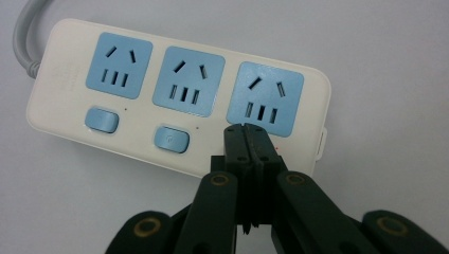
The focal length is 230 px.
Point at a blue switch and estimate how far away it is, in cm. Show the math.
Pixel: (102, 119)
Endpoints: (99, 130), (104, 110)
Span in pixels = sqrt((104 - 99)^2 + (130 - 110)^2) = 21 px
Actual span ≈ 1.2 cm
Depth = focal length * actual span / span in pixels = 230 * 1.2 / 21 = 13.1 cm
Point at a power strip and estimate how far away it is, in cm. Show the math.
Pixel: (141, 94)
Endpoints: (167, 167), (193, 44)
Span in pixels = sqrt((193 - 167)^2 + (167 - 44)^2) = 126 px
Actual span ≈ 6.9 cm
Depth = focal length * actual span / span in pixels = 230 * 6.9 / 126 = 12.6 cm
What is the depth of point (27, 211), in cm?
16.0
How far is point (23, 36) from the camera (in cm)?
16.3
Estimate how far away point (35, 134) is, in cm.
16.6
